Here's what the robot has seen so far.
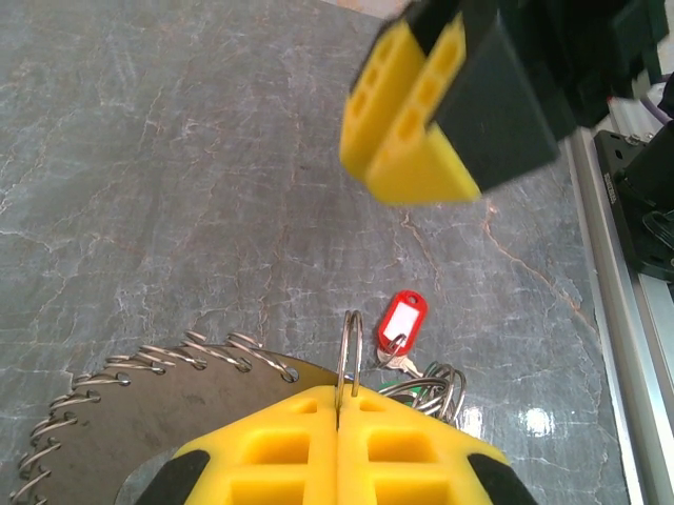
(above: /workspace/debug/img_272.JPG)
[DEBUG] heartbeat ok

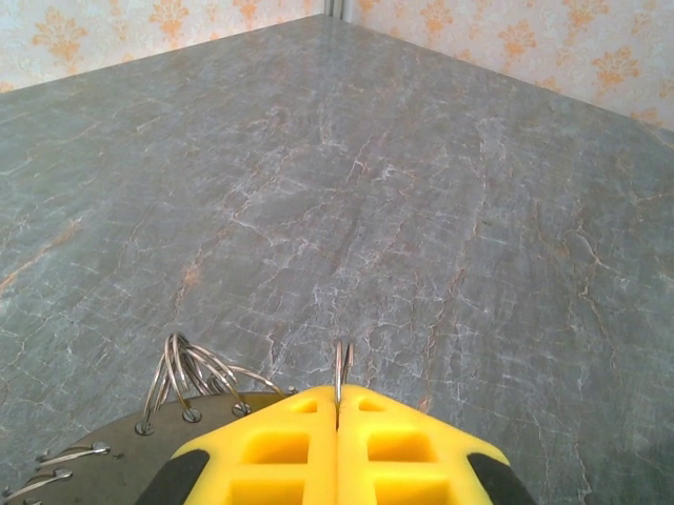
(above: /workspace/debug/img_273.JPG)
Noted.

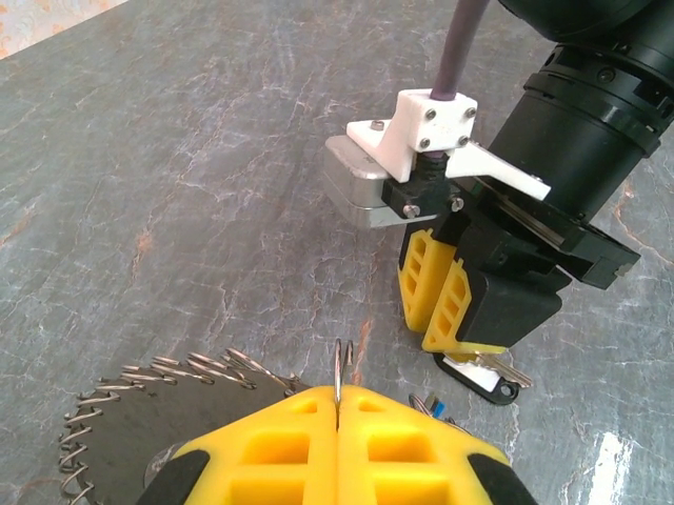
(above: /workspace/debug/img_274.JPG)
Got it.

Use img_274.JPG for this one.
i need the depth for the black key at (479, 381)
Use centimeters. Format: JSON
{"answer_cm": 22.3}
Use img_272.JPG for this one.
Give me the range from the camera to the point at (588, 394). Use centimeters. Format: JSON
{"answer_cm": 23.9}
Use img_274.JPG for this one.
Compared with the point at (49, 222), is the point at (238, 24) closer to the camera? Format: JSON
{"answer": false}
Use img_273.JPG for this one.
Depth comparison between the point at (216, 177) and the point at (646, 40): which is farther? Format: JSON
{"answer": "point at (646, 40)"}
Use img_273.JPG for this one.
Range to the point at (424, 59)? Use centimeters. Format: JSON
{"answer_cm": 62.3}
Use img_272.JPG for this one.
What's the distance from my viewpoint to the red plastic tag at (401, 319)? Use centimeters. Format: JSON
{"answer_cm": 24.9}
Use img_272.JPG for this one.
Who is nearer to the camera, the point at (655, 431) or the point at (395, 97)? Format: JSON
{"answer": "point at (395, 97)"}
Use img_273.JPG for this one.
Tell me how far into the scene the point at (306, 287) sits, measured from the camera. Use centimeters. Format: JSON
{"answer_cm": 28.0}
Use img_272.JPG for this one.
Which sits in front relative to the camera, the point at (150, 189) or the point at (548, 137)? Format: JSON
{"answer": "point at (548, 137)"}
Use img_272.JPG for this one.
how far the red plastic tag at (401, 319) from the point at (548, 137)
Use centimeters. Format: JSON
{"answer_cm": 13.6}
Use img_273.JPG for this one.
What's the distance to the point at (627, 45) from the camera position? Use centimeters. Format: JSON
{"answer_cm": 55.3}
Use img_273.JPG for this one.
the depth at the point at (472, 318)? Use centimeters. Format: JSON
{"answer_cm": 27.4}
